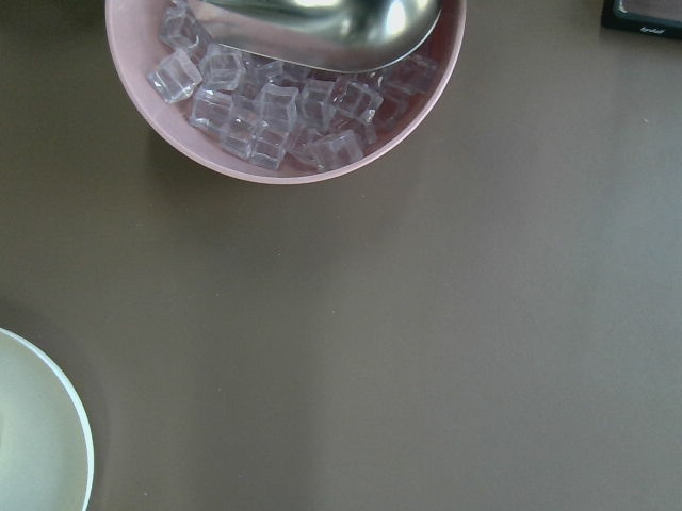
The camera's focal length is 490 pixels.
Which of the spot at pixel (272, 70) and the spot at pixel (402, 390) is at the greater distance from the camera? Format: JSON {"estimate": "spot at pixel (402, 390)"}
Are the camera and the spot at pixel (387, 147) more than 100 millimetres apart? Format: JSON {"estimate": true}
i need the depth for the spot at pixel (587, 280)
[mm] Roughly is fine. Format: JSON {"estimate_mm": 358}
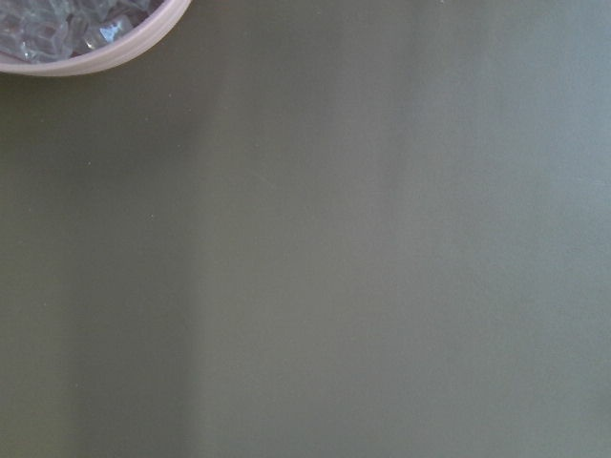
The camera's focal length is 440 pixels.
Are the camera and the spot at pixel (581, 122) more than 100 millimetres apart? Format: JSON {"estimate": true}
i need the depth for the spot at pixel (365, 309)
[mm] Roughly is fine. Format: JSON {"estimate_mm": 342}
